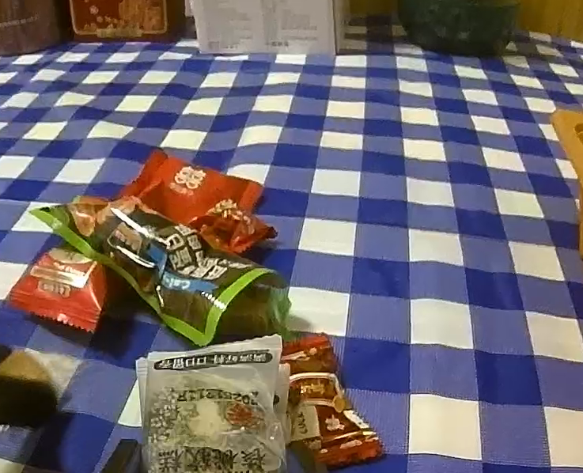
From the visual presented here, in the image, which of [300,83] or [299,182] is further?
[300,83]

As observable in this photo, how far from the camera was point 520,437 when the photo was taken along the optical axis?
0.20m

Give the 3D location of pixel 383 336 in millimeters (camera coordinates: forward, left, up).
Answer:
(244, -39, -41)

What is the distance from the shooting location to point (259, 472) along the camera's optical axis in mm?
128

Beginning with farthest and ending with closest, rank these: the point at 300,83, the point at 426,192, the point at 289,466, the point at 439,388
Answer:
the point at 300,83, the point at 426,192, the point at 439,388, the point at 289,466

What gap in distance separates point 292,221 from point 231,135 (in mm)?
115

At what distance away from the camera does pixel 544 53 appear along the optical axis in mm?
588

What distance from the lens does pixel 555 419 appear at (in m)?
0.21

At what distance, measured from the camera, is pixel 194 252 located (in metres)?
0.23

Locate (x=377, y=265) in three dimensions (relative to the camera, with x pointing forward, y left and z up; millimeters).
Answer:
(284, -42, -13)

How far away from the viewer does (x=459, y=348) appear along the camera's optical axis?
0.782ft

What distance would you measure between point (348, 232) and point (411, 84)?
0.745 ft

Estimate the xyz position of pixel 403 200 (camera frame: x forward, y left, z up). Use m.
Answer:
(0.332, -0.064, 0.021)

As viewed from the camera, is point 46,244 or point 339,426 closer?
point 339,426

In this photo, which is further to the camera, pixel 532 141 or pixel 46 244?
pixel 532 141

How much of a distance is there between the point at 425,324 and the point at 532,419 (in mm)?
64

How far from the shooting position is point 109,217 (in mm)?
240

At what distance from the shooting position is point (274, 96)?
453 millimetres

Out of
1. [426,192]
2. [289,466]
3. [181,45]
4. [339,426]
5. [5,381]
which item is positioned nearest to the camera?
[289,466]

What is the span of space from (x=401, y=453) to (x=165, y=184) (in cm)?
18.4

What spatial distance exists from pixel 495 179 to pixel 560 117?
82 mm

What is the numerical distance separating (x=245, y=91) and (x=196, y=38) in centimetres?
16.2

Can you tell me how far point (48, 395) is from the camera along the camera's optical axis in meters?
0.19
